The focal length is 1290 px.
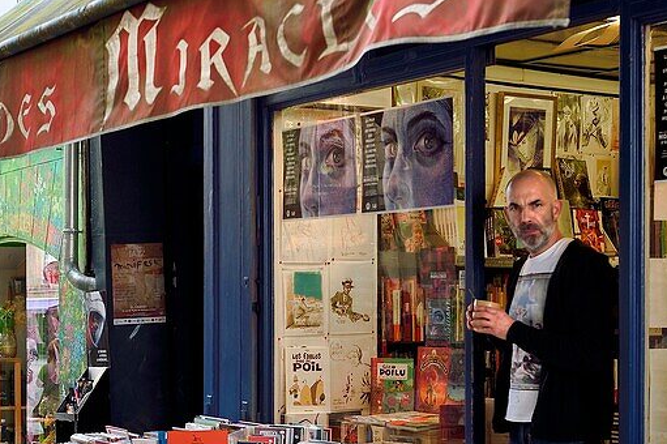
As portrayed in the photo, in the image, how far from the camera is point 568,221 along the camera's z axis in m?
6.37

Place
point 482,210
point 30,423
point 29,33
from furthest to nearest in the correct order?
point 30,423, point 482,210, point 29,33

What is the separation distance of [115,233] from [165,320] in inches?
24.7

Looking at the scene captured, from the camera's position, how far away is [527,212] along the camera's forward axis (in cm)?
533

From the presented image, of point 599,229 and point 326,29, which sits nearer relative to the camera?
point 326,29

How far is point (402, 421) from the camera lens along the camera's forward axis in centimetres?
645

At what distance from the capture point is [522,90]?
599cm

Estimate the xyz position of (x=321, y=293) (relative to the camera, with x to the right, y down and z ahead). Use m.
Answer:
(-0.06, 0.38, 6.93)

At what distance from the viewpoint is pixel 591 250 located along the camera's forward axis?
527 cm

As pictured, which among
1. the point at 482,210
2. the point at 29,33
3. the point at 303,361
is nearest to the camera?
the point at 29,33

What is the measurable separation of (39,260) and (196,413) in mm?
2210

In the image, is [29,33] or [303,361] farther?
[303,361]

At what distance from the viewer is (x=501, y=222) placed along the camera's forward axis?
5.86 meters

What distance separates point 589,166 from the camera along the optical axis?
246 inches

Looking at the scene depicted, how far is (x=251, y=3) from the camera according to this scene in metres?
3.68

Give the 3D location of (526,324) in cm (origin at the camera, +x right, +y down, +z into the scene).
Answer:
(77, 42, 527)

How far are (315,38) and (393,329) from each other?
351 cm

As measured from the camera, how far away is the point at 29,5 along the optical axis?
255 inches

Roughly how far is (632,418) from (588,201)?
1763mm

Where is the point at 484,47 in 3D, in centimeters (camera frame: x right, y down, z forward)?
(64, -75, 569)

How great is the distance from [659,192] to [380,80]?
1900 mm

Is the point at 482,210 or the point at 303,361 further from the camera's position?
the point at 303,361

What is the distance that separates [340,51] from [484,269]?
2565 mm
